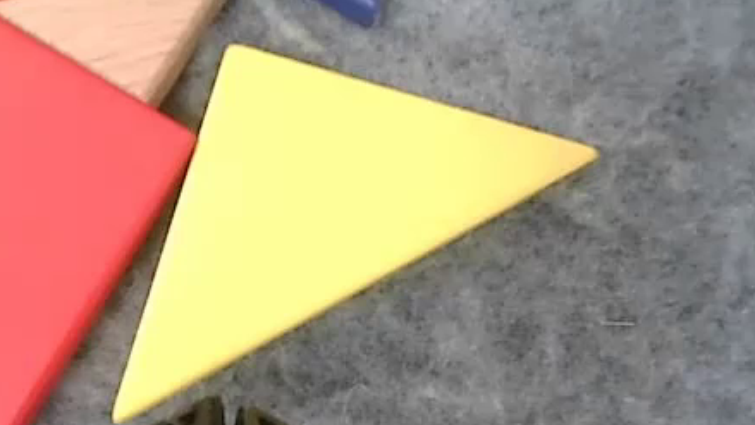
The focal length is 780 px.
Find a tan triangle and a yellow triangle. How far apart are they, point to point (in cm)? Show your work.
Tan triangle: at (129, 24), depth ≈ 13.5 cm
Yellow triangle: at (329, 178), depth ≈ 13.2 cm
Difference in the image plane ≈ 4.3 cm
Depth difference = 13.5 - 13.2 = 0.3 cm
Distance = √(difference in the image plane² + depth difference²) = √(4.3² + 0.3²) = 4.3 cm
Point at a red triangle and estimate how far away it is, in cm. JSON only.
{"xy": [42, 174], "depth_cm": 12.8}
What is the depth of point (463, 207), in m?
0.132
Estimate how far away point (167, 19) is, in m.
0.135
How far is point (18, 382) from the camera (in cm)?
12.5
